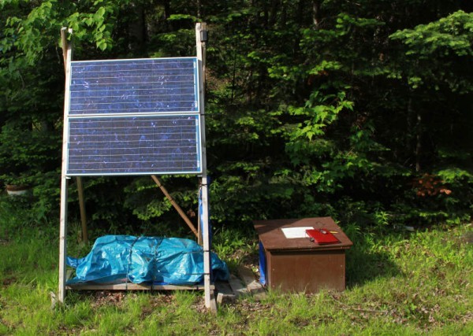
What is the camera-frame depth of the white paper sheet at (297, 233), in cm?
491.8
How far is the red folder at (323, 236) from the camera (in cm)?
466.0
